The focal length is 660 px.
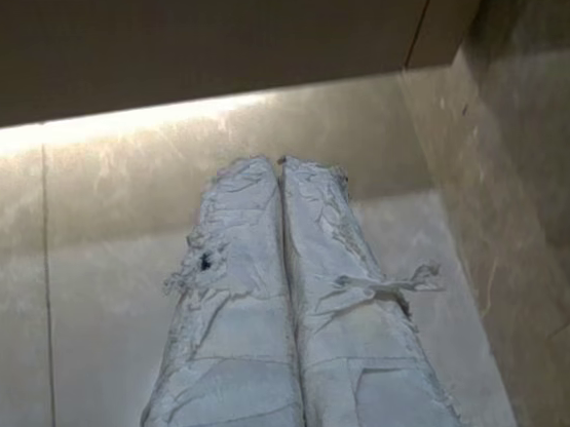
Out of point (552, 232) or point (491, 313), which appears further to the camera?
point (491, 313)

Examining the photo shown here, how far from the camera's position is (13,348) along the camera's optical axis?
858 millimetres

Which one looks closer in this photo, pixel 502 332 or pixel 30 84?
pixel 30 84

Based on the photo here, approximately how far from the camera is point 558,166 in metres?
0.682

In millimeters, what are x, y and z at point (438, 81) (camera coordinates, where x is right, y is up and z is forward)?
(208, 182, 946)

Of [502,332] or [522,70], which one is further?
[502,332]

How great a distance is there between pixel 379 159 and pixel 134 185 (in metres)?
0.372

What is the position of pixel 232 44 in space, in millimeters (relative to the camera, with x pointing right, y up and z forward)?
(-59, 184, 725)

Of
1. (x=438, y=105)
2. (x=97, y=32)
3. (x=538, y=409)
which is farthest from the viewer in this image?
(x=438, y=105)

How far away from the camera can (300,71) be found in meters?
0.791

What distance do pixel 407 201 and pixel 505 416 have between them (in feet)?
1.046

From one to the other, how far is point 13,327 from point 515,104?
687 mm

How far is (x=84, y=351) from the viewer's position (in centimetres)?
86.3

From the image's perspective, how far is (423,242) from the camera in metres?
0.964

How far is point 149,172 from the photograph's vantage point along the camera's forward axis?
98.9 centimetres

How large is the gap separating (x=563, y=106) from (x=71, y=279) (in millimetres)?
646

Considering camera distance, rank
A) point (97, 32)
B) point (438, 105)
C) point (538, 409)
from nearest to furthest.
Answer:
point (97, 32) → point (538, 409) → point (438, 105)

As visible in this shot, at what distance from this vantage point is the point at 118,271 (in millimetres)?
916

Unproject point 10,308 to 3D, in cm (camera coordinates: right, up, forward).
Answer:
(-38.0, -13.2, 88.3)

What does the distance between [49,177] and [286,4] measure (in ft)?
1.593

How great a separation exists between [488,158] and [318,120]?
30.3cm

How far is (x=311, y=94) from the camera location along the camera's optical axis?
1.069 m

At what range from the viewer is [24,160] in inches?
38.88
